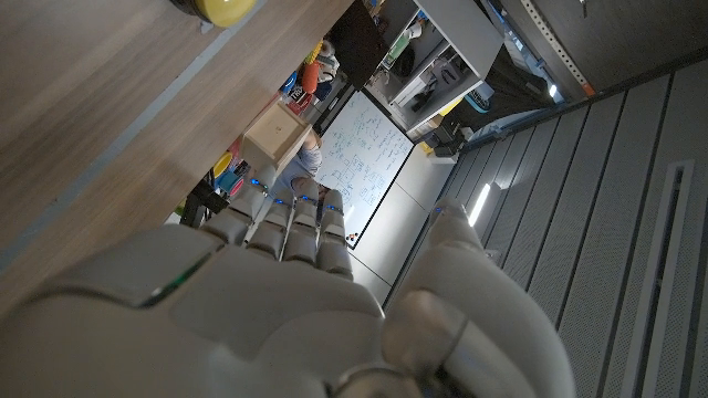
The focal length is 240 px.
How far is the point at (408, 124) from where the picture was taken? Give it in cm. Around 252.1 centimetres.
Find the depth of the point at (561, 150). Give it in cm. 181.8 centimetres or so.
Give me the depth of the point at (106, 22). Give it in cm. The point at (106, 22) sits about 15.3 centimetres away.
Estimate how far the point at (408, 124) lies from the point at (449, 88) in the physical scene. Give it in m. approx 0.515 metres
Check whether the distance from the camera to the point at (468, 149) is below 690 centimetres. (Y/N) Y
